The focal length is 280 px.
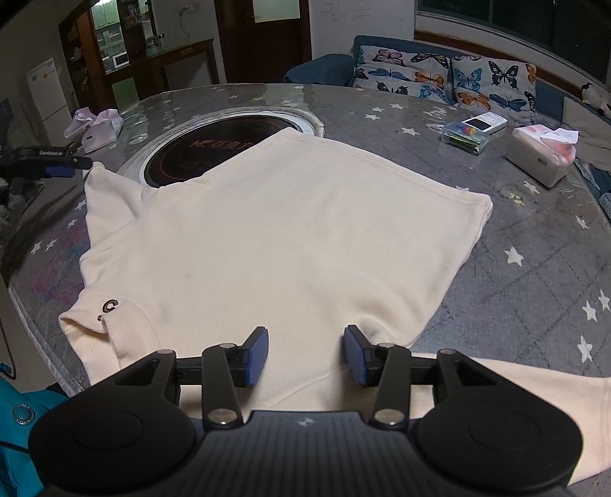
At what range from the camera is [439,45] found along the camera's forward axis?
1.423 meters

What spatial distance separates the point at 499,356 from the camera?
0.151 metres

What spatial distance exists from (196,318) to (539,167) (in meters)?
0.440

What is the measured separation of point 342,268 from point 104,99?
3.881 meters

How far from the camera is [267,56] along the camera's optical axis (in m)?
2.060

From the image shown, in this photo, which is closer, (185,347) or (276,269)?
(185,347)

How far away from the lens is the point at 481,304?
17.8cm

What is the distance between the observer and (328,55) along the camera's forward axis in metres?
1.513

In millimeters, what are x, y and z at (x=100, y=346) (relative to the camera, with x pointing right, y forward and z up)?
(-150, 161, -60)

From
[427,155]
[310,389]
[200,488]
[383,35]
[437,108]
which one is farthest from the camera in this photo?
[383,35]

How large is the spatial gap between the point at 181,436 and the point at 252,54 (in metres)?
2.902

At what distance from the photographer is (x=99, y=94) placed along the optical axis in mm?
2360

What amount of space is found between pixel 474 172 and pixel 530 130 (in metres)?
0.143

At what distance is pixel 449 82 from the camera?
4.558 ft

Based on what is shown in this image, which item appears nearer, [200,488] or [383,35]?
[200,488]

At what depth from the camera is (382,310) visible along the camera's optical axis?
174mm

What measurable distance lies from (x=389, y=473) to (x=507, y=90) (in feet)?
6.798

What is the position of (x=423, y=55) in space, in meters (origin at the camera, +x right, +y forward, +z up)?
(0.761, 1.352, 1.355)

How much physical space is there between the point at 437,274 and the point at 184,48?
2.568m

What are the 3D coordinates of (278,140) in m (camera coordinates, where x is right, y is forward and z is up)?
(-0.036, 0.346, 0.162)

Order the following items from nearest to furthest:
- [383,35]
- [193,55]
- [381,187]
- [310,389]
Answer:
[310,389]
[381,187]
[383,35]
[193,55]

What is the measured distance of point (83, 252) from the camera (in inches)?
9.54

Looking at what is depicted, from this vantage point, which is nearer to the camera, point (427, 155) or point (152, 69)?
point (427, 155)
